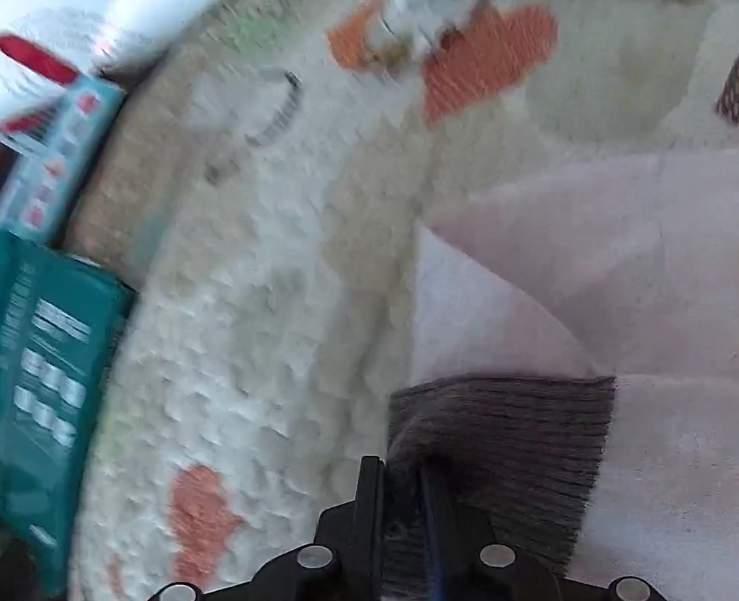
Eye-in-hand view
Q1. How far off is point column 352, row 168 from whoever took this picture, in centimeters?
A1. 24.1 centimeters

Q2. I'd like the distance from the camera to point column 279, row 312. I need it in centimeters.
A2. 23.2 centimeters

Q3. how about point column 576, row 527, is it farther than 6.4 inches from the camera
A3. no

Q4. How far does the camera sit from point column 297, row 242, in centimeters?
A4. 24.5 centimeters

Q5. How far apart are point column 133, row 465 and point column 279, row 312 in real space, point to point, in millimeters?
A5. 171 millimeters

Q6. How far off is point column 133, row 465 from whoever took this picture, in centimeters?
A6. 27.3 centimeters

